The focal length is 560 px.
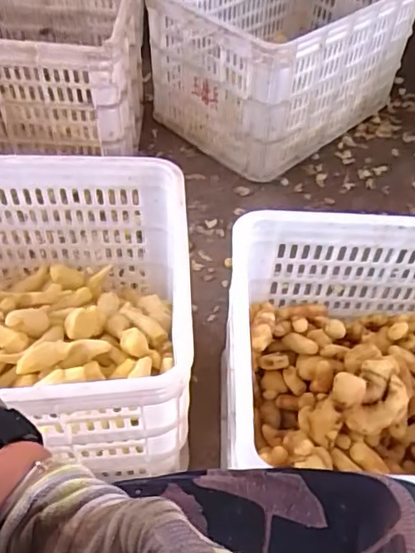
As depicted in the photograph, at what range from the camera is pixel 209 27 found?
1.05 metres

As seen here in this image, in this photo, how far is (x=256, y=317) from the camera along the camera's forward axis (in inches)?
30.78

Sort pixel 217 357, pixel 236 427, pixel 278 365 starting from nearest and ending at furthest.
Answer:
pixel 236 427 → pixel 278 365 → pixel 217 357

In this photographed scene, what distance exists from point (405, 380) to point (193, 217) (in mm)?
547

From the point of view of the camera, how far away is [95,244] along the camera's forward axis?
863 mm

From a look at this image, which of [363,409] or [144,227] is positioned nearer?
[363,409]

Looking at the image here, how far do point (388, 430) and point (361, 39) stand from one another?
2.621 ft

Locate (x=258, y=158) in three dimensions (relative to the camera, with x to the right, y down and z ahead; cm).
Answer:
(10.4, -22.9, 113.3)

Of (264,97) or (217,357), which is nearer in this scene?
(217,357)

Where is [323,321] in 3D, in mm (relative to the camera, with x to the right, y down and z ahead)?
(167, 66, 796)

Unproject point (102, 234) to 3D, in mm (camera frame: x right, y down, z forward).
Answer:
(-153, -60, 850)

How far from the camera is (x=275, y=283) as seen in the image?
79.6cm

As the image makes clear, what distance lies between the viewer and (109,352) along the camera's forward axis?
773 mm

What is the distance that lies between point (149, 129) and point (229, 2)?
34.1 cm

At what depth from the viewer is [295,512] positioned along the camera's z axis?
1.217ft

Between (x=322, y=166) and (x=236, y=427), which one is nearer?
(x=236, y=427)

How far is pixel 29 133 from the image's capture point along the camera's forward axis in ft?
3.37

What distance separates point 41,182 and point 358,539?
593 mm

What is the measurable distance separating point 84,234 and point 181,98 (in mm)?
468

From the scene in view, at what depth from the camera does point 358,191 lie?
47.23 inches

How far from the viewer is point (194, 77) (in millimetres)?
1131

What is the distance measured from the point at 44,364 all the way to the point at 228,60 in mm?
635

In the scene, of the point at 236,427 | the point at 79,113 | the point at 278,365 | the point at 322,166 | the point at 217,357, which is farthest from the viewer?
the point at 322,166
